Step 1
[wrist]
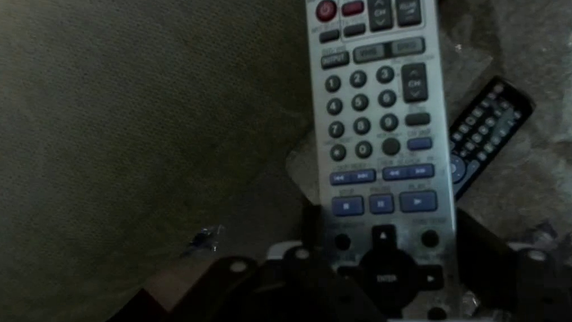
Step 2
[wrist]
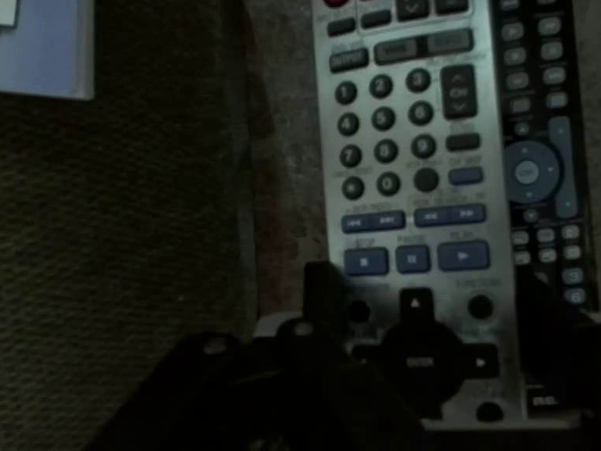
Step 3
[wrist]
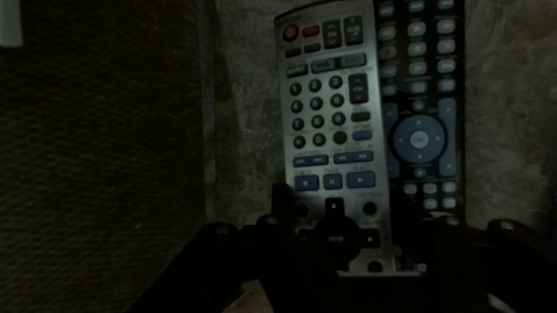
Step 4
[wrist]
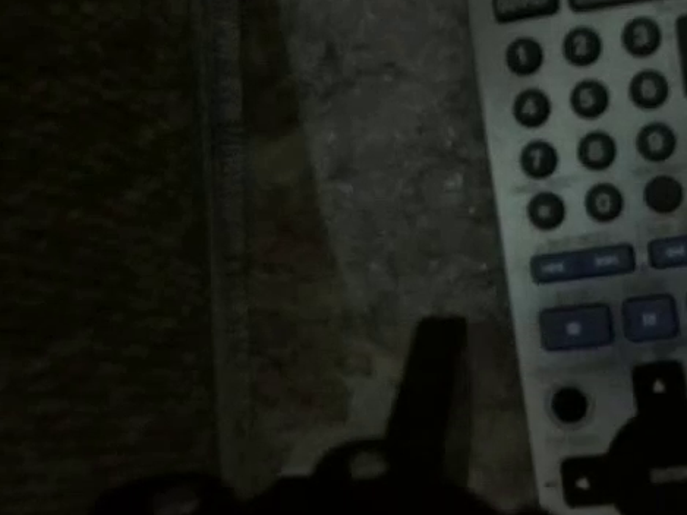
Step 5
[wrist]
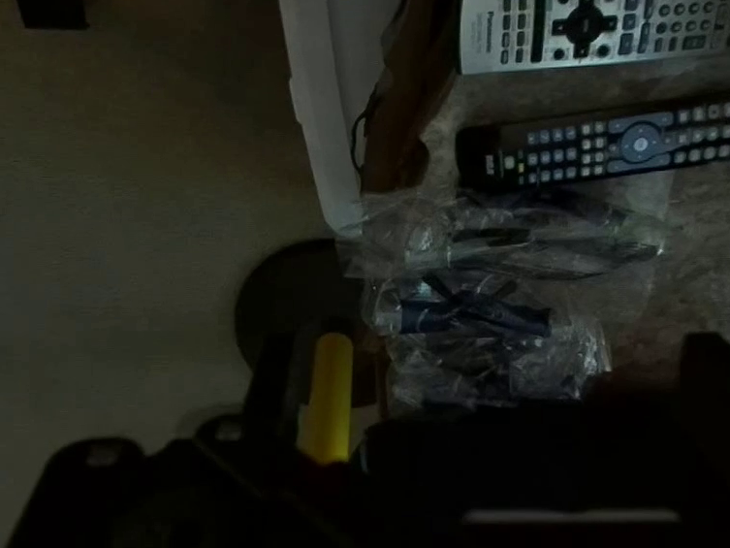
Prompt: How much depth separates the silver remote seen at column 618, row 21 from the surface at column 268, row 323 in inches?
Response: I'd say 32.3 inches.

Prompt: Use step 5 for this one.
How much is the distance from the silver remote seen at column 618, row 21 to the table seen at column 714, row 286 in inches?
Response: That's roughly 9.1 inches.

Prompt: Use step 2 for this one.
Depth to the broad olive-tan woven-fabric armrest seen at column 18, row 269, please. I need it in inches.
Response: Around 6.4 inches.

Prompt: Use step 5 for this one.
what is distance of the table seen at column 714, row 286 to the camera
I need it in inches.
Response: I'd estimate 21.4 inches.

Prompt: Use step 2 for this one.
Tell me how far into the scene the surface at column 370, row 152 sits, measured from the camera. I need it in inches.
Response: About 6.2 inches from the camera.

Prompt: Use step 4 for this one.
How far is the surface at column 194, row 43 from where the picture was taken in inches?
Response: Close to 7.8 inches.

